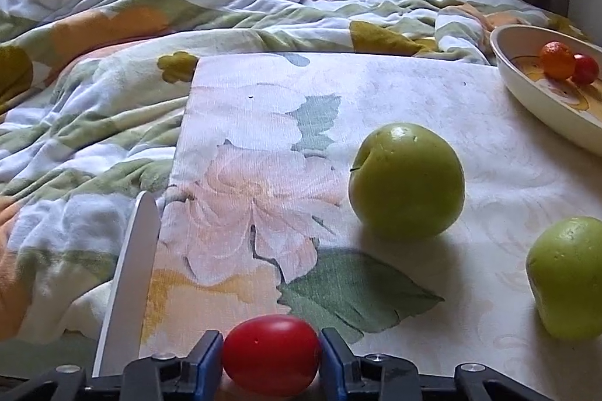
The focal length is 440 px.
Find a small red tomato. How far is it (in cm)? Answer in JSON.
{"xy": [272, 352], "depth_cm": 13.2}
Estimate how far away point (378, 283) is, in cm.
18.4
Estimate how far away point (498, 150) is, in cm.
24.6
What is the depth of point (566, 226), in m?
0.148
